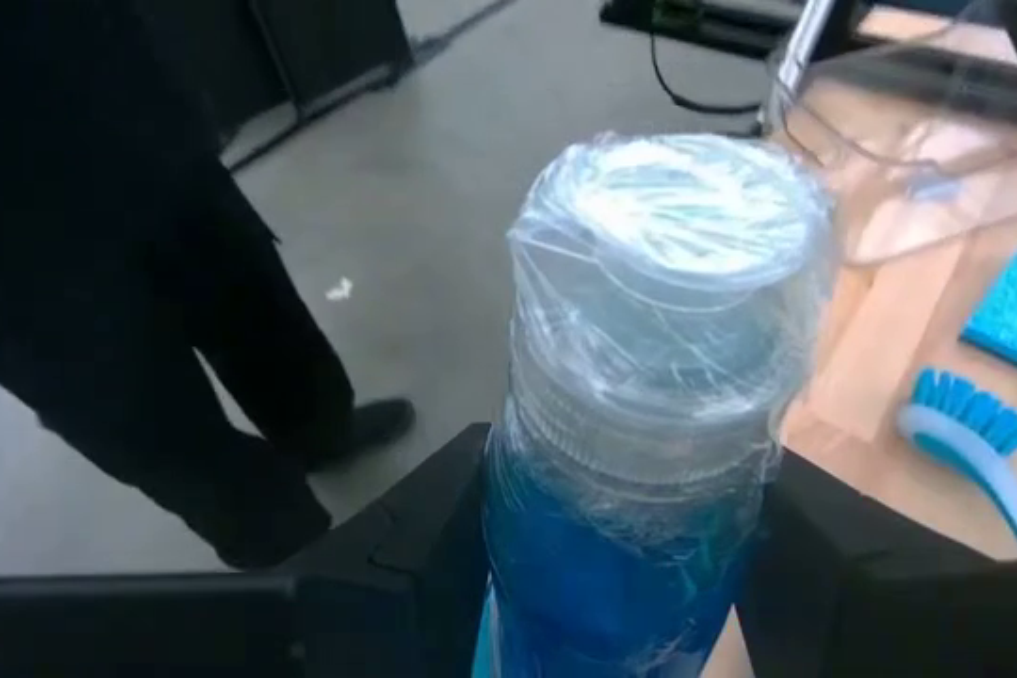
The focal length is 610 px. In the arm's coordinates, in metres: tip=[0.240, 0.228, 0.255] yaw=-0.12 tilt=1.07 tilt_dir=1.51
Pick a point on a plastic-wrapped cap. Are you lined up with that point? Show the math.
Plastic-wrapped cap: pixel (669, 225)
Going straight down, the gripper lands at: (599, 446)
Gap right in the picture ≈ 0.009 m
Gap up in the picture ≈ 0.001 m
Picture right, in the arm's axes = (cos(yaw), sin(yaw)) = (cos(-0.12), sin(-0.12)) = (0.993, -0.120)
Picture up, in the arm's axes = (-sin(yaw), cos(yaw)) = (0.120, 0.993)
Move = gap right × picture right + gap up × picture up = 0.009 × (0.993, -0.120) + 0.001 × (0.120, 0.993) = (0.009, 0.000) m
Target = tip + move = (0.240, 0.228) + (0.009, 0.000) = (0.249, 0.228) m
Length of the move = √(0.009² + 0.000²) = 0.009 m
Lined up (within 0.02 m)? 0.009 < 0.02, so yes
